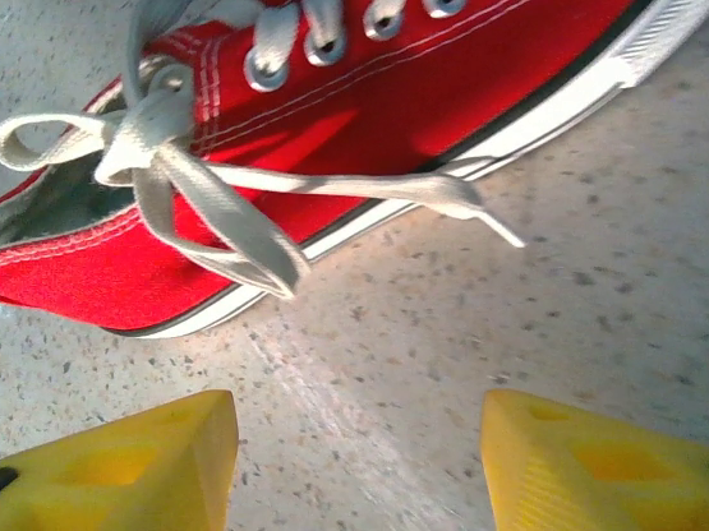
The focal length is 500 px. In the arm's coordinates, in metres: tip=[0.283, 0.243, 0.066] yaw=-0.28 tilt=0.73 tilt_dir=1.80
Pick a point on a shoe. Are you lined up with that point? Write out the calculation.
Shoe: at (397, 58)
Going straight down, the gripper lands at: (435, 378)
Gap right in the picture ≈ 0.004 m
Gap up in the picture ≈ 0.079 m
Picture right, in the arm's axes = (cos(yaw), sin(yaw)) = (cos(-0.28), sin(-0.28)) = (0.961, -0.276)
Picture up, in the arm's axes = (-sin(yaw), cos(yaw)) = (0.276, 0.961)
Move = gap right * picture right + gap up * picture up = 0.004 * (0.961, -0.276) + 0.079 * (0.276, 0.961) = (0.026, 0.075) m
Goal = tip + move = (0.283, 0.243) + (0.026, 0.075) = (0.309, 0.318) m
Length of the move = sqrt(0.026^2 + 0.075^2) = 0.079 m
Lined up (within 0.02 m)? 0.079 >= 0.02, so no
